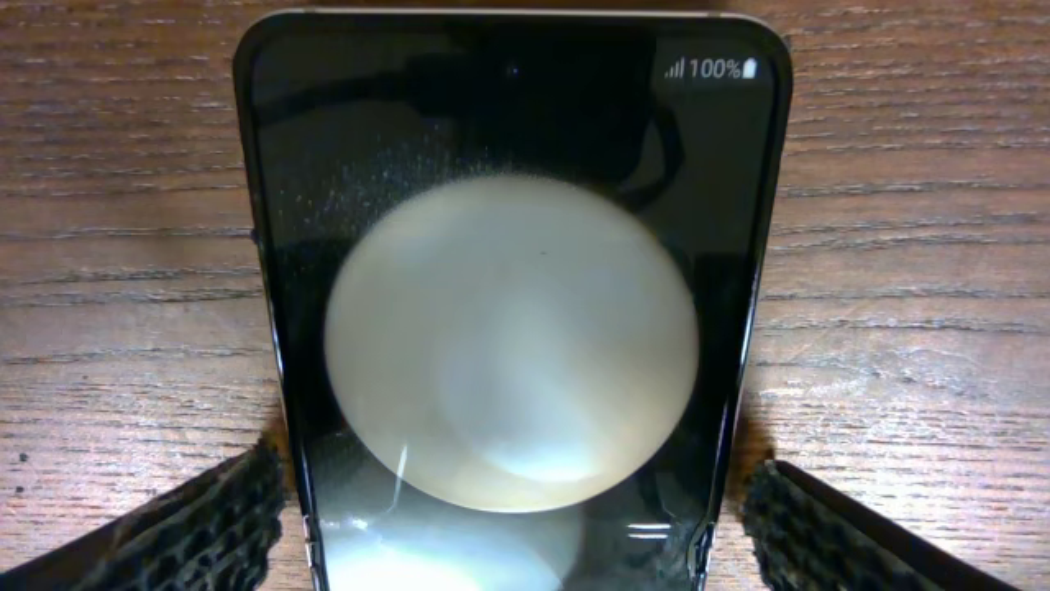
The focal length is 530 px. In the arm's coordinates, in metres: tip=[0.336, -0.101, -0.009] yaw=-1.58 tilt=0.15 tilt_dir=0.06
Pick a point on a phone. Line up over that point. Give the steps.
Phone: at (625, 104)
Spot straight below the gripper: (520, 485)
Error right in the image: about 0.013 m
Error up in the image: about 0.064 m
Image right, in the arm's axes = (cos(yaw), sin(yaw)) = (cos(-1.58), sin(-1.58)) = (-0.009, -1.000)
Image up, in the arm's axes = (-sin(yaw), cos(yaw)) = (1.000, -0.009)
Move = error right * image right + error up * image up = 0.013 * (-0.009, -1.000) + 0.064 * (1.000, -0.009) = (0.064, -0.014) m
Target = tip + move = (0.336, -0.101) + (0.064, -0.014) = (0.400, -0.115) m
Length of the move = sqrt(0.064^2 + (-0.014)^2) = 0.066 m
Lined up to begin with (within 0.02 m)? 0.066 >= 0.02, so no
